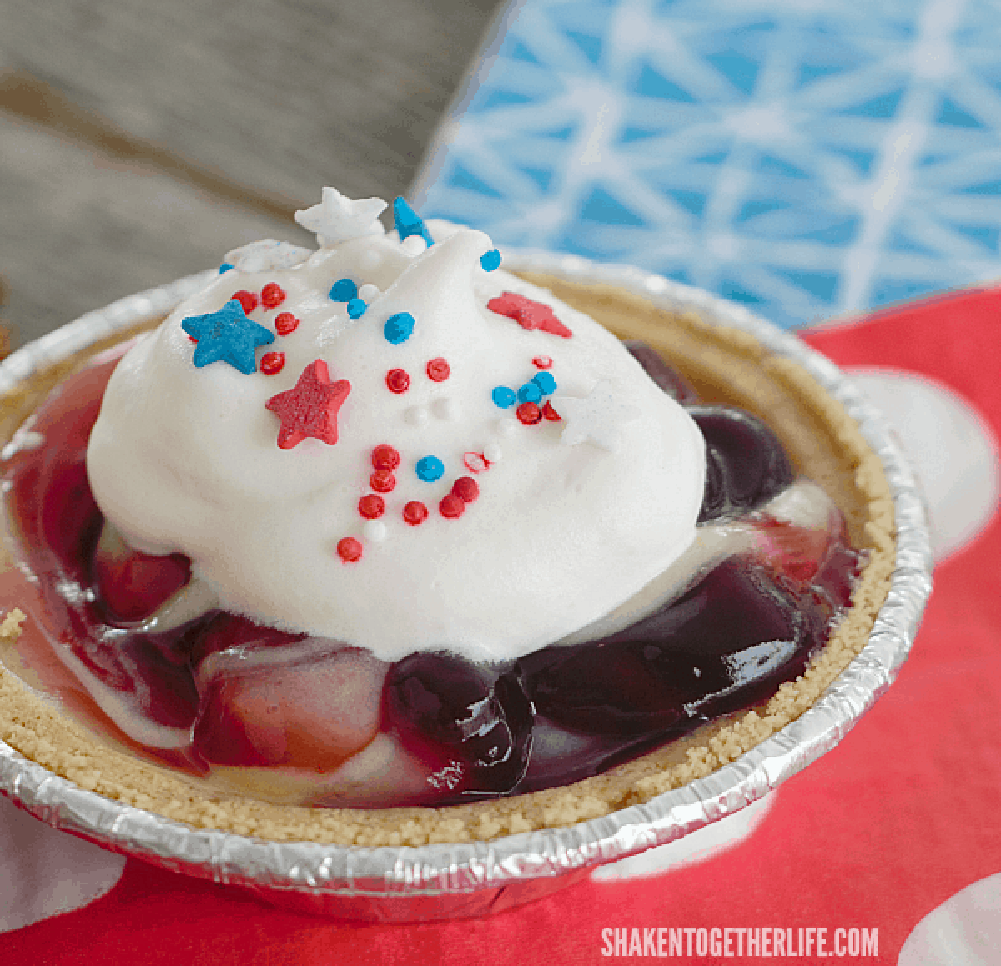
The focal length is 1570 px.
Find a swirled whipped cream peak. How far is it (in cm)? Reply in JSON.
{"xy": [392, 444], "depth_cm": 15.3}
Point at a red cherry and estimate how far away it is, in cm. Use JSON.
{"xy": [292, 713], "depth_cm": 14.9}
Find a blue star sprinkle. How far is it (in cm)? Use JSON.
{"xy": [227, 337], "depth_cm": 15.4}
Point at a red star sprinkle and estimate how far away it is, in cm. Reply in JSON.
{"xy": [309, 406], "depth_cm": 15.1}
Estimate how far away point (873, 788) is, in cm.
17.6
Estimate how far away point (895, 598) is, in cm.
16.4
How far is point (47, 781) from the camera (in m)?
0.14
